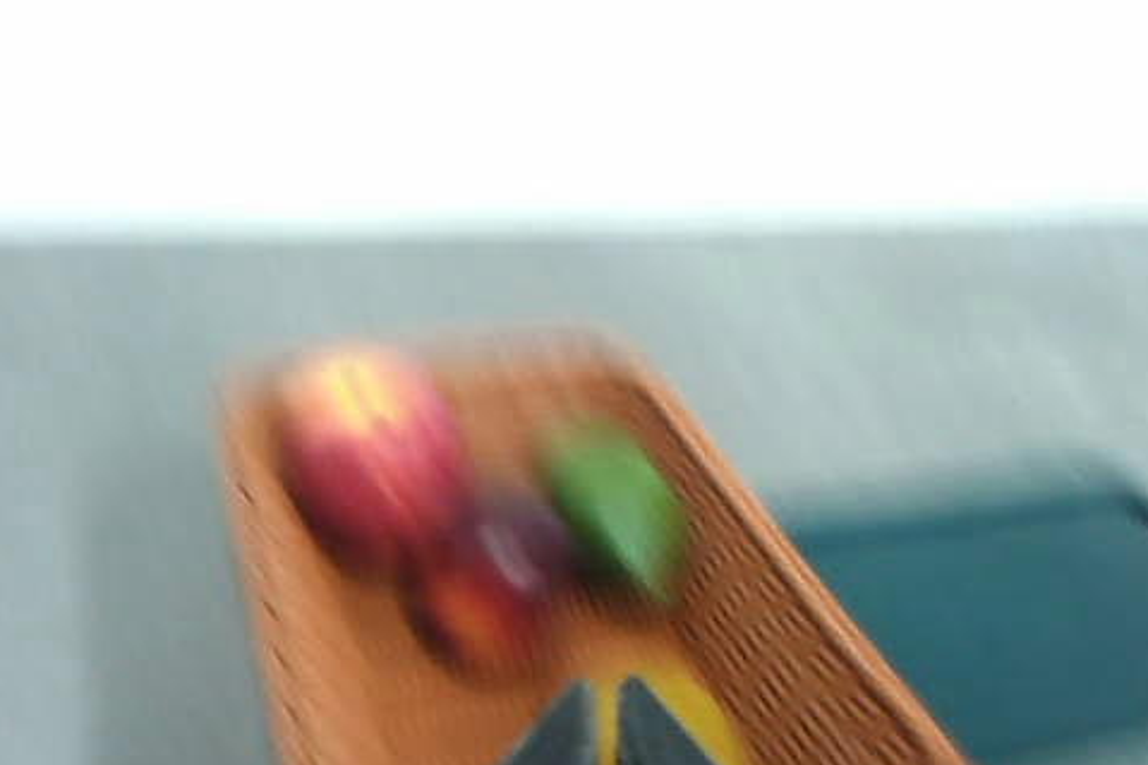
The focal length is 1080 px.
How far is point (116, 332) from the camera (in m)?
0.608
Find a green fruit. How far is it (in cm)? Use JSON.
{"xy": [619, 507], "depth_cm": 42.9}
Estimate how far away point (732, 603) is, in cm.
42.4
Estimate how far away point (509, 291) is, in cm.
71.3
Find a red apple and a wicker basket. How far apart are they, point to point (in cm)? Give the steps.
Red apple: pixel (379, 478), depth ~ 41.3 cm
Wicker basket: pixel (389, 737), depth ~ 38.1 cm
Offset across the image ~ 9.0 cm
Depth offset = 41.3 - 38.1 = 3.2 cm
Distance = sqrt(offset across the image**2 + depth offset**2) = sqrt(9.0**2 + 3.2**2) = 9.6 cm
